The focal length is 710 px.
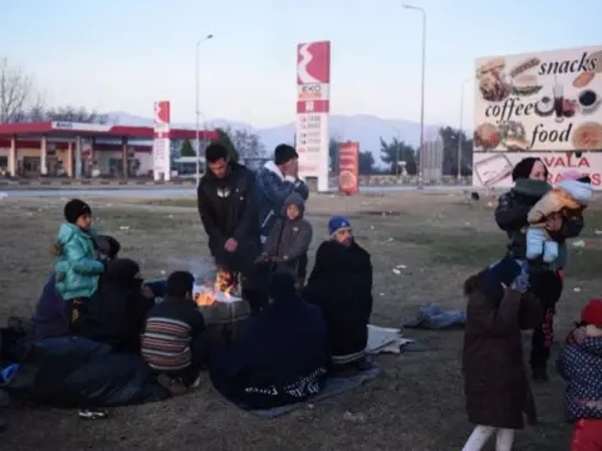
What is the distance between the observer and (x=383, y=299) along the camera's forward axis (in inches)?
372

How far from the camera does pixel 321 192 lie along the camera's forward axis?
38674 millimetres

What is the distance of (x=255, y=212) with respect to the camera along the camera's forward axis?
696 centimetres

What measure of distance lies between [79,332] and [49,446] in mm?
1275

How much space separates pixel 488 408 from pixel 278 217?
401cm

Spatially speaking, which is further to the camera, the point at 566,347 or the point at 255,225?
the point at 255,225

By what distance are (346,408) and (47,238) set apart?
12194mm

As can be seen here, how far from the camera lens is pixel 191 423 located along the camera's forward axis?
16.3 ft

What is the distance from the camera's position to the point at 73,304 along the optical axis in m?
5.99

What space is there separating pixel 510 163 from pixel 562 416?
13.0m

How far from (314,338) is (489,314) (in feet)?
5.60

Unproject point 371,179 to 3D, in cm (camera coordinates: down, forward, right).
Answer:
(-471, 7182, 713)

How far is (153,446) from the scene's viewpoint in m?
4.61

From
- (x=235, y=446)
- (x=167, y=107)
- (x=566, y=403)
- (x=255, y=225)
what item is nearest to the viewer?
(x=566, y=403)

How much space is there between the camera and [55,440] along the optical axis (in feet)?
15.4

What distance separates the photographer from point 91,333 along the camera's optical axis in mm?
5641

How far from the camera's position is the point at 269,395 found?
17.0ft

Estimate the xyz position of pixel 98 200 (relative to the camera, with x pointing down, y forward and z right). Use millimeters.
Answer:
(-1037, 29473, -8343)

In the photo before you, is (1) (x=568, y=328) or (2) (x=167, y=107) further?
(2) (x=167, y=107)

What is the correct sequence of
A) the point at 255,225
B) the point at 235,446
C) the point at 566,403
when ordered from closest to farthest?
1. the point at 566,403
2. the point at 235,446
3. the point at 255,225

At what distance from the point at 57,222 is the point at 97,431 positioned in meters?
15.3

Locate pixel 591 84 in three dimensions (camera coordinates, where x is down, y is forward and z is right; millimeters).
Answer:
(-3197, 16021, 6594)

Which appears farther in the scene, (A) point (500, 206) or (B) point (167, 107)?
(B) point (167, 107)
